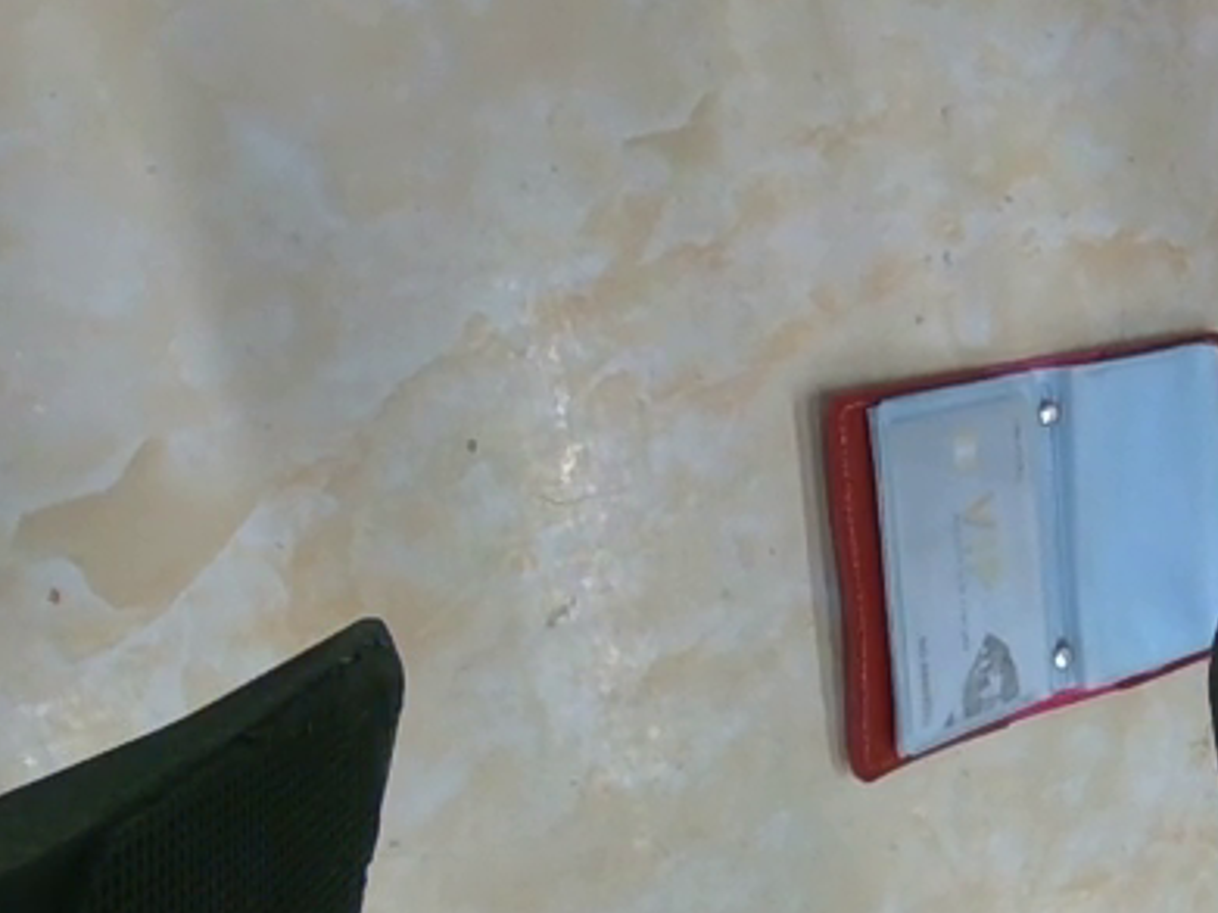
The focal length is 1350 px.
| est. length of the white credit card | 9.4 centimeters |
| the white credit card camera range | 36.5 centimeters |
